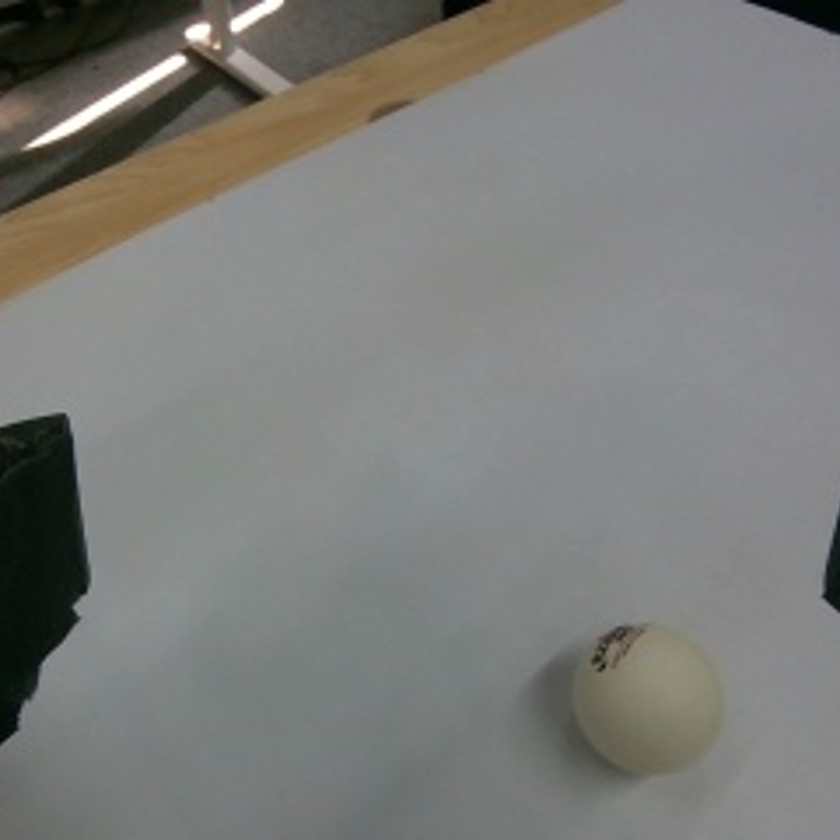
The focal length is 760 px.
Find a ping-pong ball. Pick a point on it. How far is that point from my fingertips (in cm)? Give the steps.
Where the fingertips would meet: at (449, 470), depth ≈ 11.4 cm
Ping-pong ball: at (645, 691), depth ≈ 19.7 cm
Forward = object depth - fingertip depth = 19.7 - 11.4 = 8.3 cm
Right of the fingertips ≈ 5.8 cm
Down from the fingertips ≈ 6.3 cm
Total distance = sqrt(forward^2 + right^2 + down^2) = sqrt(8.3^2 + 5.8^2 + 6.3^2) = 11.9 cm
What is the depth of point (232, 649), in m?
0.244
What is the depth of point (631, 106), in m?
0.444
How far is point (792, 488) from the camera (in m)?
0.278
